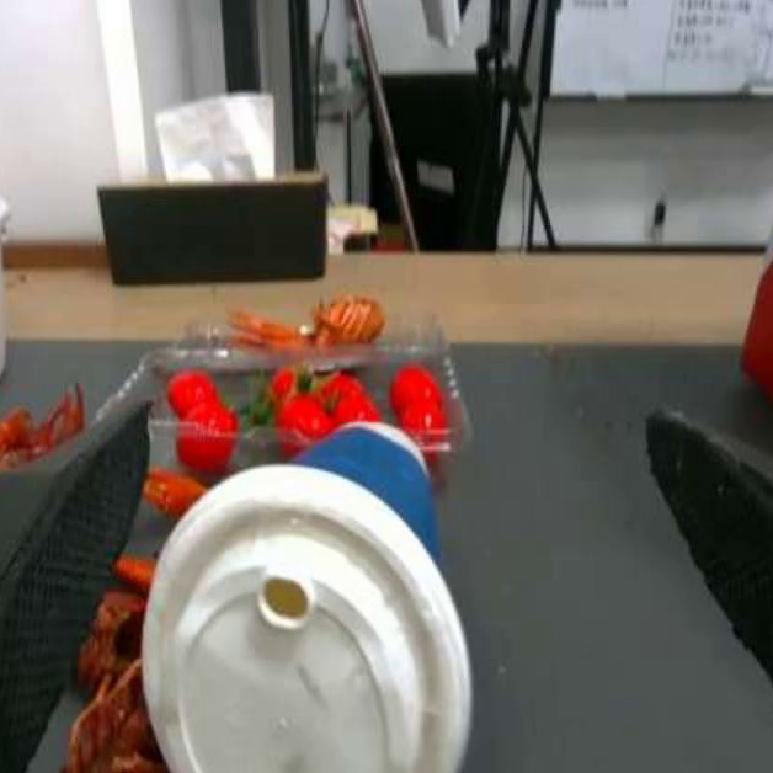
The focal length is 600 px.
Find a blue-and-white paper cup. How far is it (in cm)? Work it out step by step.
Pixel: (308, 640)
Edge pixels: (145, 612), (457, 612)
Span in pixels = 457 - 145 = 312 px
Actual span: about 8.1 cm
Depth = focal length * actual span / span in pixels = 600 * 8.1 / 312 = 15.6 cm
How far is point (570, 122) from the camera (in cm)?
254.4
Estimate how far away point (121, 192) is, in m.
0.600
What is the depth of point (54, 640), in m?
0.084
